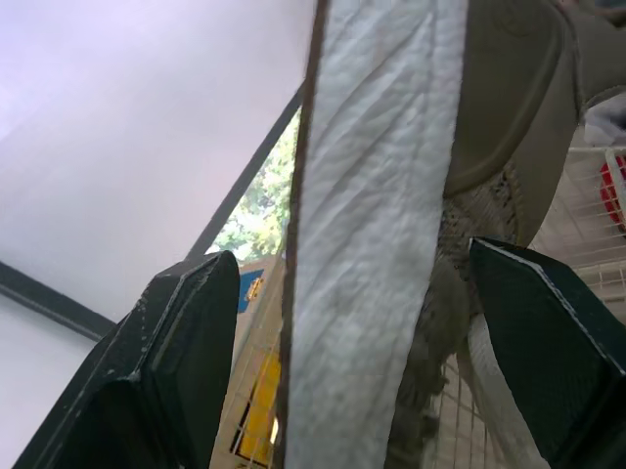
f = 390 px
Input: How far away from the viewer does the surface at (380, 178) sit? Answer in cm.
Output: ~8.4 cm
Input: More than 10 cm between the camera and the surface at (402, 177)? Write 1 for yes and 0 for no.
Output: 0
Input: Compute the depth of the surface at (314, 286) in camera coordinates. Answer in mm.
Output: ~82 mm
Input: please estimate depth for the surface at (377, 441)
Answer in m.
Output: ~0.080 m
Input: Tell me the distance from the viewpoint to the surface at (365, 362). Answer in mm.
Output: ~80 mm
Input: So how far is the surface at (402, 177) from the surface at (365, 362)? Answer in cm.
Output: ~4.1 cm
